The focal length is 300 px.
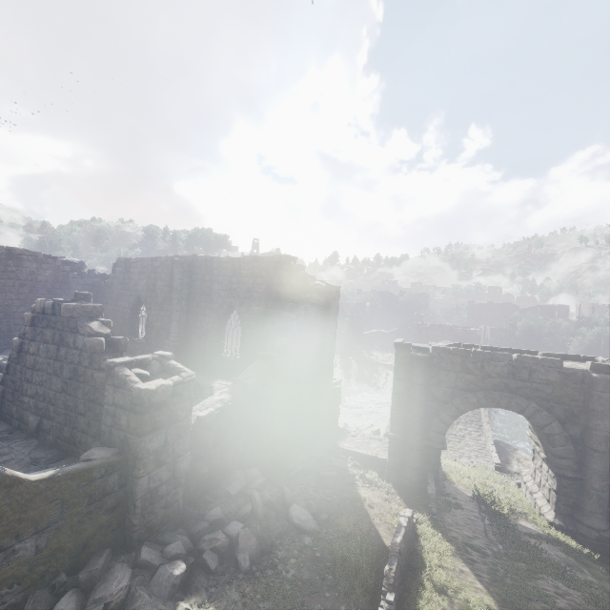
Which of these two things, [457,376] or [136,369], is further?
[457,376]

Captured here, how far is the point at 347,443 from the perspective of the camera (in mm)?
14172

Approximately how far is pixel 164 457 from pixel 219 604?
2955mm

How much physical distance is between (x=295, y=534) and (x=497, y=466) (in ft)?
47.3

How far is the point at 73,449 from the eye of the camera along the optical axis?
7879 mm

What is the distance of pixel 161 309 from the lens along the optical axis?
20.6 metres

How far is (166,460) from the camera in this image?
6840mm

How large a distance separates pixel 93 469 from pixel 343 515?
7125 millimetres

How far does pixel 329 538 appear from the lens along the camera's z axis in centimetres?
811

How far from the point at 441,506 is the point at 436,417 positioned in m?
2.89

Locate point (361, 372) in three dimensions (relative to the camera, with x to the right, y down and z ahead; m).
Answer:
(7.61, 9.01, 40.91)

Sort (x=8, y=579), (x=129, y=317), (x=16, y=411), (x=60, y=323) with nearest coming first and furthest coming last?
(x=8, y=579) → (x=60, y=323) → (x=16, y=411) → (x=129, y=317)

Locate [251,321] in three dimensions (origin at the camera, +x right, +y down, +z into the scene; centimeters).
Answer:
(-304, 94, 1720)

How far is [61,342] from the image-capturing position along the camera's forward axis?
27.1ft

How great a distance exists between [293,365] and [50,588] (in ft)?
29.1

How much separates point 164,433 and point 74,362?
3.46 m

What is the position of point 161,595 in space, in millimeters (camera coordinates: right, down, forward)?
(-2590, 5241, 5508)

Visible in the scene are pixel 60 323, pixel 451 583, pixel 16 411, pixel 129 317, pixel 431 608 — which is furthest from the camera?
pixel 129 317

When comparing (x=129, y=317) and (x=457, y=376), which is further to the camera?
(x=129, y=317)

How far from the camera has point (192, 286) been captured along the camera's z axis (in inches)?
765

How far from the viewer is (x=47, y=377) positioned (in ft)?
28.0

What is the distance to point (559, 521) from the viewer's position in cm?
1029

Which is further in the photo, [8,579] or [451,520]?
[451,520]
